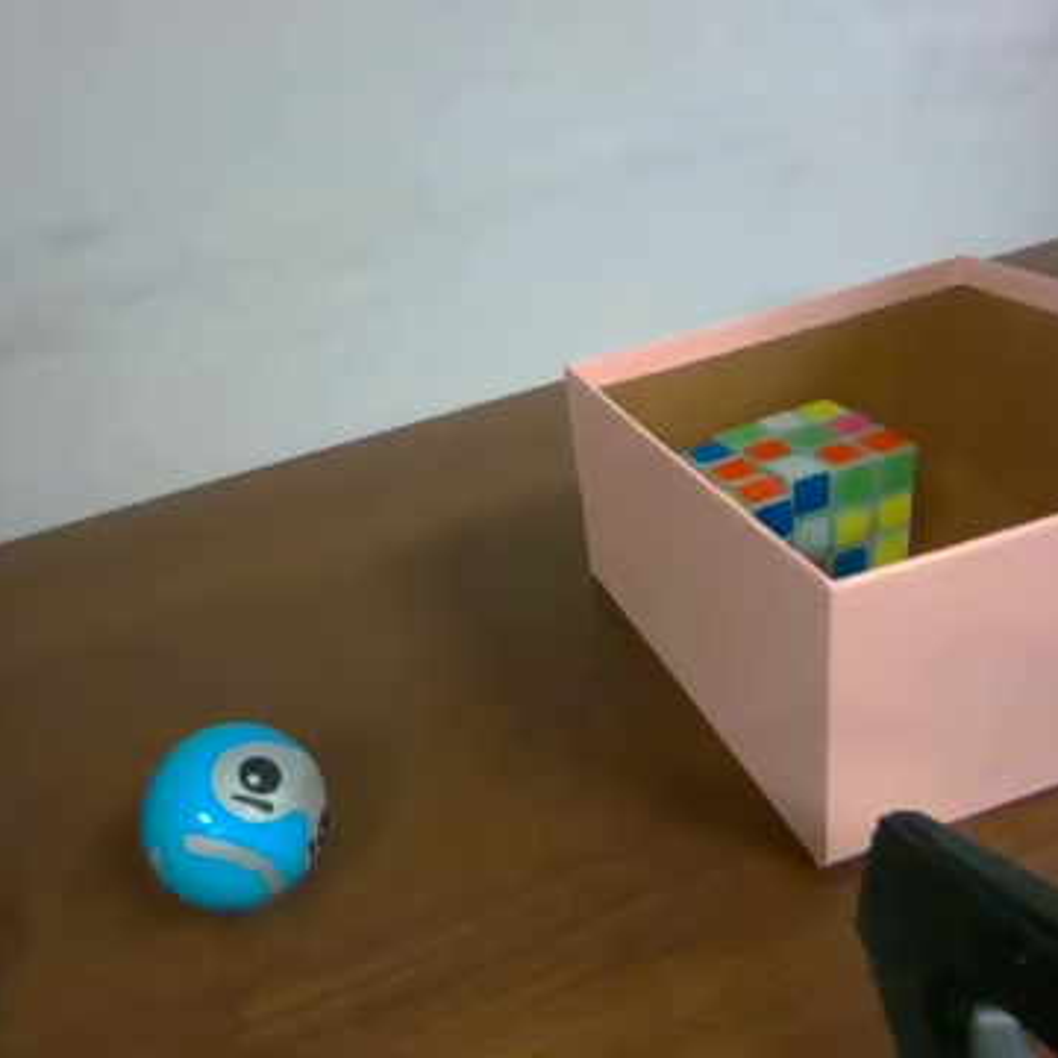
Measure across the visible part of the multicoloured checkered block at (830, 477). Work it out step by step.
True span ≈ 7.6 cm
Opposite edges: (760, 422), (910, 540)
Span in the image = sqrt((910 - 760)^2 + (540 - 422)^2) = 191 px
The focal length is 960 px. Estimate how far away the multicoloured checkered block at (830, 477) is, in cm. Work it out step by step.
Distance from the camera = focal length * true span / span in the image = 960 * 7.6 / 191 = 38.2 cm
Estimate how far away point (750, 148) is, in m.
0.60
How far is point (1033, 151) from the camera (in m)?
0.65
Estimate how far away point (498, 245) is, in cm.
59.5
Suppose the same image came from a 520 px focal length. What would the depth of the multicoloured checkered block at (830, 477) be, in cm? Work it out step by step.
Distance from the camera = focal length * true span / span in the image = 520 * 7.6 / 191 = 20.7 cm
